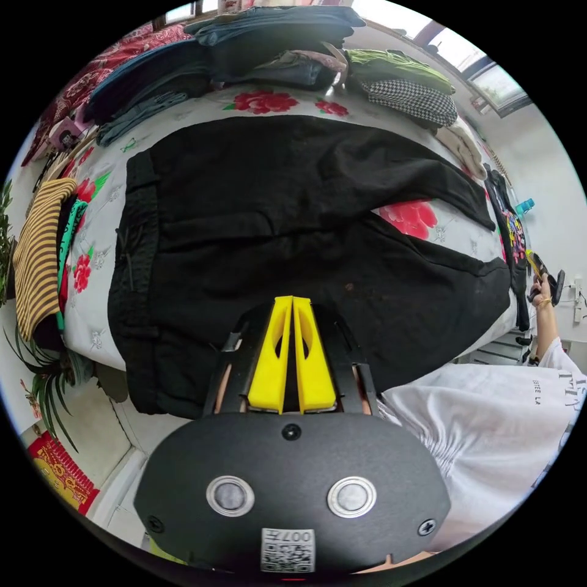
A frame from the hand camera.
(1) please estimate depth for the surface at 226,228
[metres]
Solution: 0.240 m
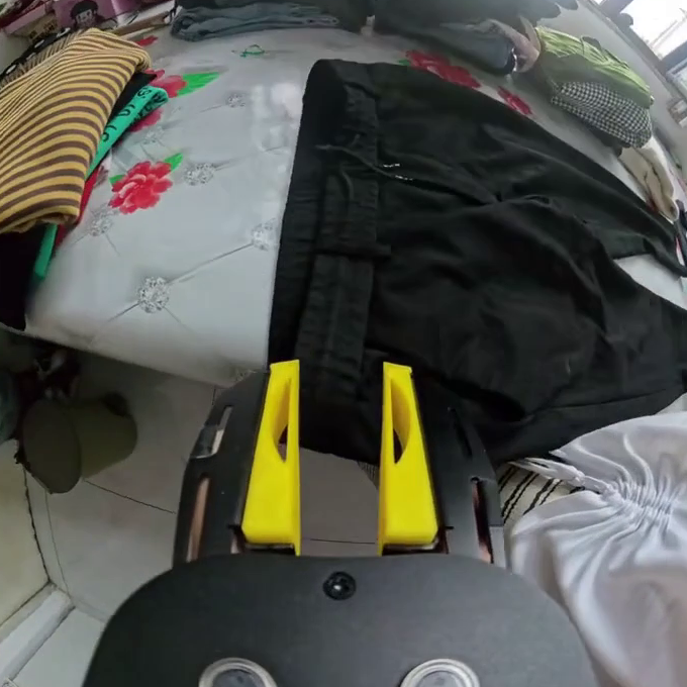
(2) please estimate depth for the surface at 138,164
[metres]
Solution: 0.303 m
